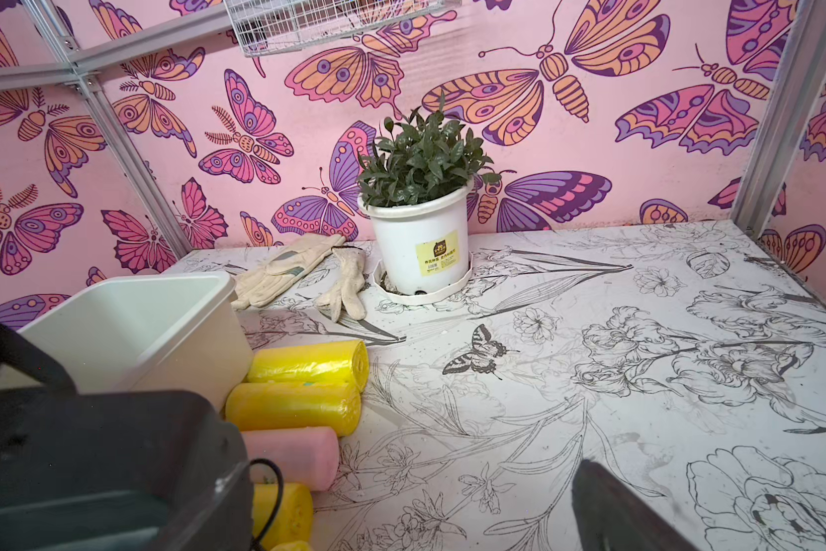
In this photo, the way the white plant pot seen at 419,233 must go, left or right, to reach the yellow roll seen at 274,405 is left.
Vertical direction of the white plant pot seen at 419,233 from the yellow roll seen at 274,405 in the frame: up
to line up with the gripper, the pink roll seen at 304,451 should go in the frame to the right.
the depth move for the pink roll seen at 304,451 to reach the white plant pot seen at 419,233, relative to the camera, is farther
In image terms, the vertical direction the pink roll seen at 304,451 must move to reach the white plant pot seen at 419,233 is up.
